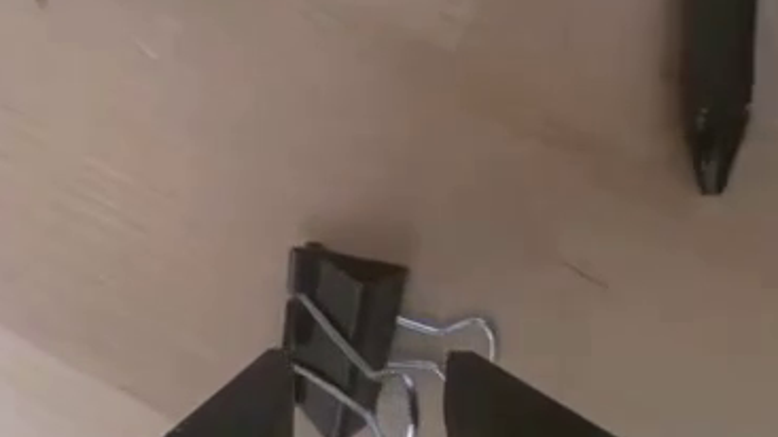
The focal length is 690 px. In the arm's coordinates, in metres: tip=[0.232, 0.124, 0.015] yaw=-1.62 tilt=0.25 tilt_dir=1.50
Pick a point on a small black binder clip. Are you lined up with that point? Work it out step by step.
Small black binder clip: at (342, 368)
Spot straight below the gripper: (401, 327)
Error right in the picture ~ -0.010 m
Error up in the picture ~ -0.006 m
Picture right, in the arm's axes = (cos(yaw), sin(yaw)) = (cos(-1.62), sin(-1.62)) = (-0.049, -0.999)
Picture up, in the arm's axes = (-sin(yaw), cos(yaw)) = (0.999, -0.049)
Move = error right * picture right + error up * picture up = -0.010 * (-0.049, -0.999) + (-0.006) * (0.999, -0.049) = (-0.006, 0.010) m
Target = tip + move = (0.232, 0.124) + (-0.006, 0.010) = (0.226, 0.134) m
Distance to move = sqrt((-0.006)**2 + 0.010**2) = 0.012 m
Lined up (within 0.02 m)? 0.012 < 0.02, so yes
